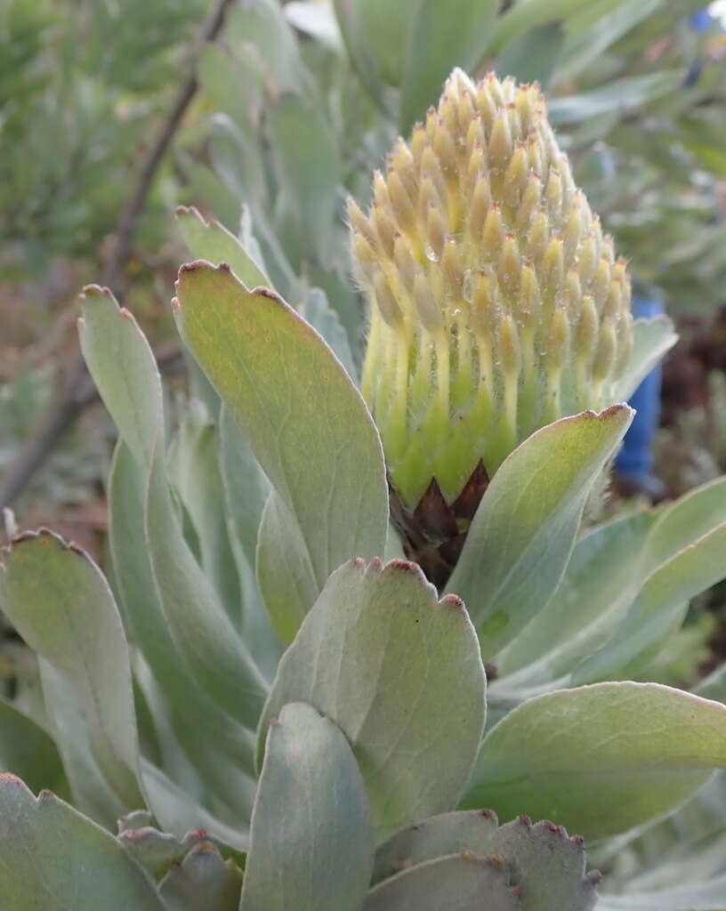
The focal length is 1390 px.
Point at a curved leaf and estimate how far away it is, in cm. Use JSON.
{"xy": [290, 422], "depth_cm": 26.4}
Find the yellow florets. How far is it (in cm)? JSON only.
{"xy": [484, 289], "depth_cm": 28.2}
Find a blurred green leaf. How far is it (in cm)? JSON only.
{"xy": [122, 371], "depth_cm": 29.2}
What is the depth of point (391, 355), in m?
0.30
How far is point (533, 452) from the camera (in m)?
0.27
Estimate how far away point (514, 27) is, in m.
0.44
